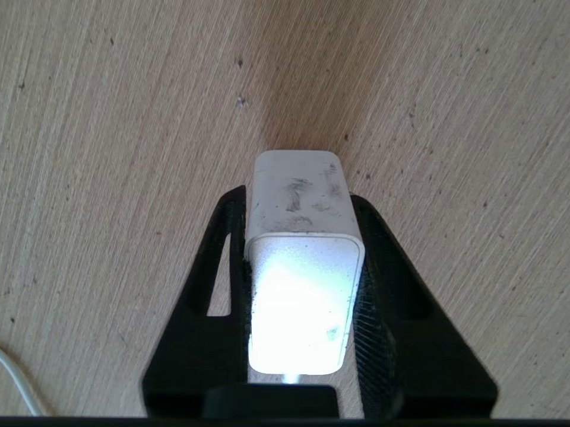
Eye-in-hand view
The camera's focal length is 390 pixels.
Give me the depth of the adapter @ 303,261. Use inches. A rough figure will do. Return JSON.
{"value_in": 4}
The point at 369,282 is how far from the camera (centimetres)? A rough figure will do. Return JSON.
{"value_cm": 9}
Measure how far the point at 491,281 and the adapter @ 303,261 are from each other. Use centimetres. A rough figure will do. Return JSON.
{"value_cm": 10}
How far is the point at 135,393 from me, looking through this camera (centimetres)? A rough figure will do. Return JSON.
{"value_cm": 17}
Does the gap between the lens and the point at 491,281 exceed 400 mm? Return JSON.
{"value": false}
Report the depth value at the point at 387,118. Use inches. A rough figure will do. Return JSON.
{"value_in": 5}
